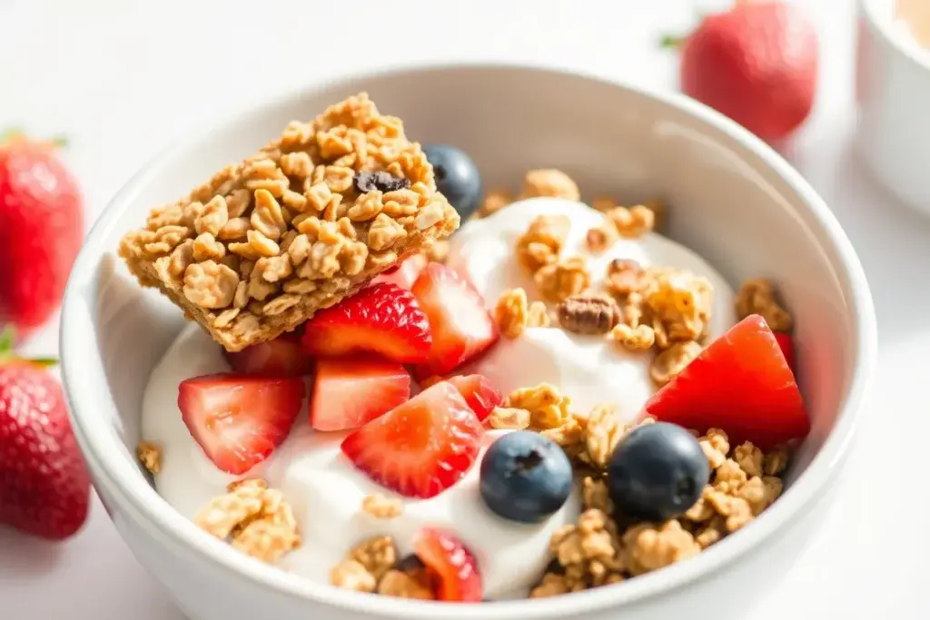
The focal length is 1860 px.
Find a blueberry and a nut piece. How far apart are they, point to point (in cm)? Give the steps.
Blueberry: pixel (657, 472), depth: about 28.6 cm
Nut piece: pixel (588, 314), depth: about 32.2 cm
Gap in the image plane: about 2.6 cm
Depth gap = 32.2 - 28.6 = 3.6 cm
Straight-line distance = sqrt(gap in the image plane^2 + depth gap^2) = sqrt(2.6^2 + 3.6^2) = 4.4 cm
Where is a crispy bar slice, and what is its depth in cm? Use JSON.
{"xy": [292, 224], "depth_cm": 31.4}
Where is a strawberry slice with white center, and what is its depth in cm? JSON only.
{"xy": [419, 442], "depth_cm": 29.7}
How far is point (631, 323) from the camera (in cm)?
32.3
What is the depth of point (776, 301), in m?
0.333
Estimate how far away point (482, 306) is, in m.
0.327
